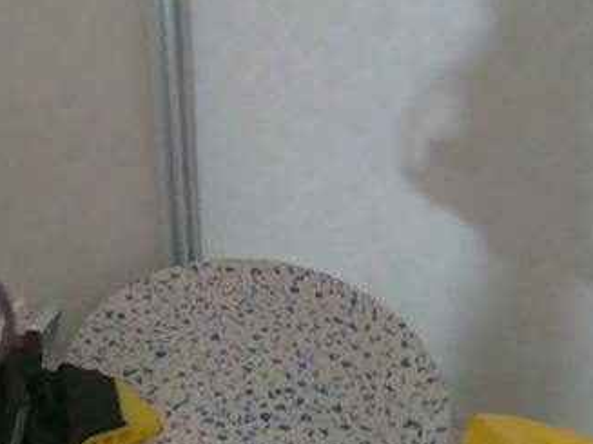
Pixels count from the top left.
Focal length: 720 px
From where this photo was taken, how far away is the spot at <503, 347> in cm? 70.2
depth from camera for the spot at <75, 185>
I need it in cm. 85.0
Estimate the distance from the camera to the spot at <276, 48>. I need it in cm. 76.4
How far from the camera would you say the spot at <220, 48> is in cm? 82.9
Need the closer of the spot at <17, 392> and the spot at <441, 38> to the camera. spot at <17, 392>
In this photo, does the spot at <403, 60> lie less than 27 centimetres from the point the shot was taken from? nope
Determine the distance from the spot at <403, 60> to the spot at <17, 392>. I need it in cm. 44.6
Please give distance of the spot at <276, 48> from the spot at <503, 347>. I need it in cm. 37.4
